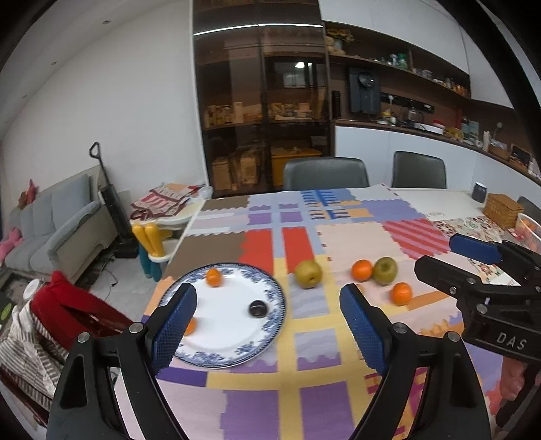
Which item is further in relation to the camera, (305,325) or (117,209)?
(117,209)

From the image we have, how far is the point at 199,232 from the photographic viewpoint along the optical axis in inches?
21.91

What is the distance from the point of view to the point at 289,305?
32.7cm

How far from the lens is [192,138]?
148.4cm

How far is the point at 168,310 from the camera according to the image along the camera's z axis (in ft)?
0.273

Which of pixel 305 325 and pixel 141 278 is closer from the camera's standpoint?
pixel 305 325

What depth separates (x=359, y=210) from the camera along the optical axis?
0.600 metres

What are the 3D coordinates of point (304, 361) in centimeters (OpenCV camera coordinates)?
(4.9, 17.7, 23.7)

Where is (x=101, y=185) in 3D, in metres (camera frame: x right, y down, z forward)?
(-1.570, -0.419, 1.469)

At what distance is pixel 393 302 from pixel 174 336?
35.1 centimetres

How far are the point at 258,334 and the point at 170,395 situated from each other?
0.524 ft

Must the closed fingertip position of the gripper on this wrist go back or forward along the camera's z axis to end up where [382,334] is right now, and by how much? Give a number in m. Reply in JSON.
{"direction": "back", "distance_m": 0.064}

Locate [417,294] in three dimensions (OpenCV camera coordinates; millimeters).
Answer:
(277, 120, 301)

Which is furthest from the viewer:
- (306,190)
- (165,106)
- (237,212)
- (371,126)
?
(165,106)

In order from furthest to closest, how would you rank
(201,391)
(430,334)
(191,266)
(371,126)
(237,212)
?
(371,126) → (237,212) → (191,266) → (430,334) → (201,391)

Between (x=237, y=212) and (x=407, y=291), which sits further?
(x=237, y=212)

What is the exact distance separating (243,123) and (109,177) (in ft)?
4.769

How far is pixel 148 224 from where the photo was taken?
1.152 meters

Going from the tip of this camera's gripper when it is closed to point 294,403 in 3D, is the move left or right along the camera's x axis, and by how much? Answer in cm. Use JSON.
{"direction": "right", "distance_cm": 3.2}

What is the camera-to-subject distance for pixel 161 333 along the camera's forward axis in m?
0.069

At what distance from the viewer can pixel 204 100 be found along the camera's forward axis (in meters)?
1.135

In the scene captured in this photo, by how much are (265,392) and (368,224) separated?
48.4 cm

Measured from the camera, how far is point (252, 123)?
121.5 centimetres

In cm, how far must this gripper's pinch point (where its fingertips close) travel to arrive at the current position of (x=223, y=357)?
18.2

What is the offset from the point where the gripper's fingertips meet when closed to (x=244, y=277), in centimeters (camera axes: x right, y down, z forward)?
(-4.4, 5.3, 25.2)

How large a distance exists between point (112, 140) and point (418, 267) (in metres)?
2.178

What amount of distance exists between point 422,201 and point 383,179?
2.297 feet
